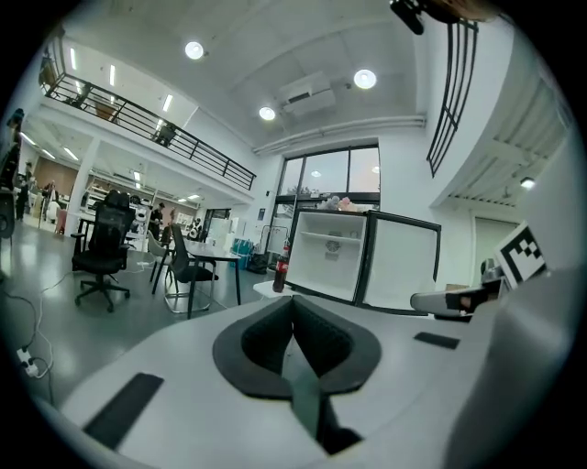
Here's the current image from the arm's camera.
viewer distance to point [217, 228]	5.21 meters
bottle in frame	yes
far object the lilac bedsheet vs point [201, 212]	not in the image
point [387, 154] distance from viewpoint	3.09 meters
